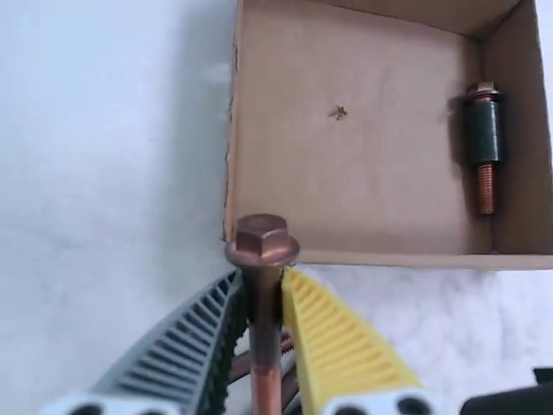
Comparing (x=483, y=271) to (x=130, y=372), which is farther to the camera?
(x=483, y=271)

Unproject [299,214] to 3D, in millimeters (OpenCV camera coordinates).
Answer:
(12, 3, 208)

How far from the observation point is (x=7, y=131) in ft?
0.64

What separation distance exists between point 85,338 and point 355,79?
0.20 m

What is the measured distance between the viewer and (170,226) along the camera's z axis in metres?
0.20

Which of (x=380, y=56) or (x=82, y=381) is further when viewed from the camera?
(x=380, y=56)

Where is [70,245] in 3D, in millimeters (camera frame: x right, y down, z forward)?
(-99, 17, 187)

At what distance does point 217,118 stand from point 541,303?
0.696 ft

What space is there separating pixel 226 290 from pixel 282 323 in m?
0.02

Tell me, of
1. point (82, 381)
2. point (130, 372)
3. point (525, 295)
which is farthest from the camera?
point (525, 295)

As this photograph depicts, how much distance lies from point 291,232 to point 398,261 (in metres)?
0.06

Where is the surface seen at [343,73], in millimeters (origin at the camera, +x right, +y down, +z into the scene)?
(40, -81, 233)

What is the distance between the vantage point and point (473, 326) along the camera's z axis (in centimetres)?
21.3

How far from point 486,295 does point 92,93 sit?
241 mm

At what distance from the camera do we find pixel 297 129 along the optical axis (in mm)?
219

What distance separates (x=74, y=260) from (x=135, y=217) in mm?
34

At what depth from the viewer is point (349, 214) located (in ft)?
0.70

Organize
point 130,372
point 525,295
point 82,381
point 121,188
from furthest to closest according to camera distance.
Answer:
point 525,295, point 121,188, point 82,381, point 130,372

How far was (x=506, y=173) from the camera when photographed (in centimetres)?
21.7

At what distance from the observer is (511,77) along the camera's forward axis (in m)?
0.22

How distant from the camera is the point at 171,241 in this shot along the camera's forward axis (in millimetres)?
196

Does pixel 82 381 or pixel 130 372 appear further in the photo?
pixel 82 381

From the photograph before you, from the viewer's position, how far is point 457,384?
0.671ft
